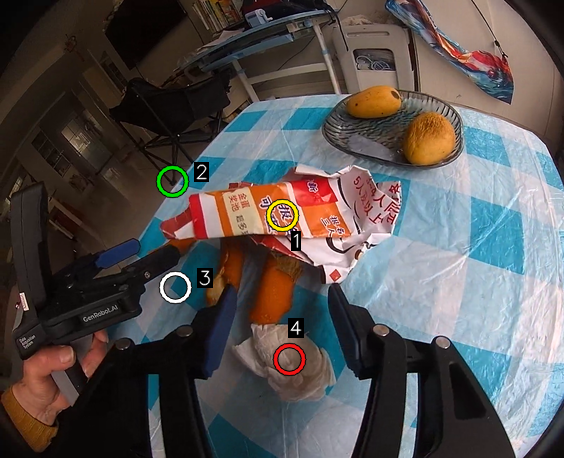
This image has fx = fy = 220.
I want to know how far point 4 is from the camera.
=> 103 millimeters
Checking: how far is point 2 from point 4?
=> 1365 millimeters
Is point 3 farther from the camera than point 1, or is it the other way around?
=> point 3
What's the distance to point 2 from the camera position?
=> 1204 millimeters
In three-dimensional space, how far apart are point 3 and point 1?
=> 131 millimeters
